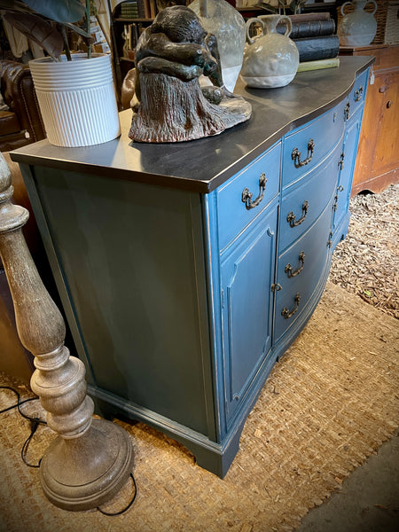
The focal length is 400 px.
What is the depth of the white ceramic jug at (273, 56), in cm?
141.4
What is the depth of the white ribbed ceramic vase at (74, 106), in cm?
92.0
